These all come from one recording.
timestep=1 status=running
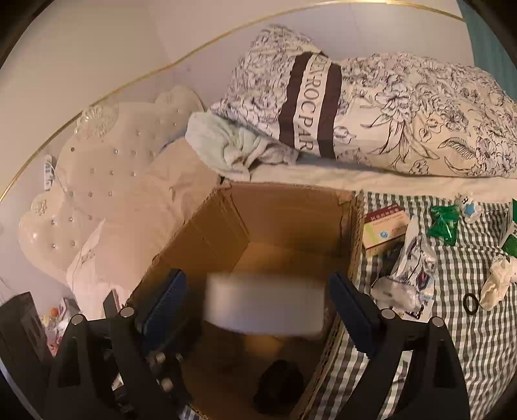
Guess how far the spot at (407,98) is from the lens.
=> about 30.4 centimeters
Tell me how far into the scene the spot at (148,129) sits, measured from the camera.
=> about 102.6 centimeters
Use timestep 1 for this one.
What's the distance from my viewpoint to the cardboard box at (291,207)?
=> about 28.3 centimeters
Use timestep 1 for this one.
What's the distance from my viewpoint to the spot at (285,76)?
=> about 41.3 centimeters
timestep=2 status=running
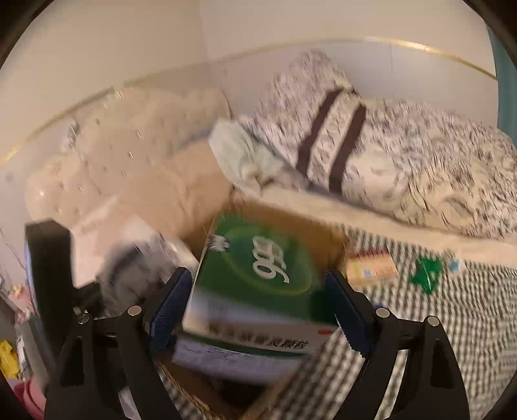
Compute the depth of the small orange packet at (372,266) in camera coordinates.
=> about 32.3 centimeters
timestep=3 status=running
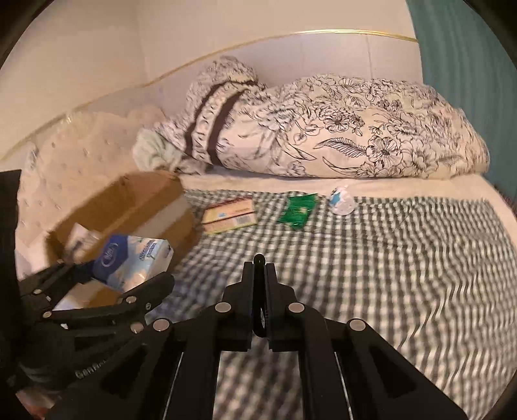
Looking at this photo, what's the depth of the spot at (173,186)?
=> about 31.1 centimeters
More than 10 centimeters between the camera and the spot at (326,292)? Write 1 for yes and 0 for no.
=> 1
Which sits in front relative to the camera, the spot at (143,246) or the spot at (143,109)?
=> the spot at (143,246)
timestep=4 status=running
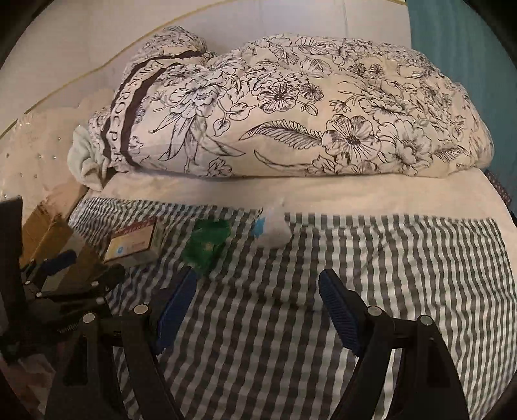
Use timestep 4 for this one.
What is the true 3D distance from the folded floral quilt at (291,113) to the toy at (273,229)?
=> about 19.2 centimeters
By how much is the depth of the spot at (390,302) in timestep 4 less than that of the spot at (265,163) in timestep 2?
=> 43.2 centimeters
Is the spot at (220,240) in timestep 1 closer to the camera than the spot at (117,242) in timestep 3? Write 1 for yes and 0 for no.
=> 0
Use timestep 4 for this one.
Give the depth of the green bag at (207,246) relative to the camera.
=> about 25.2 centimeters
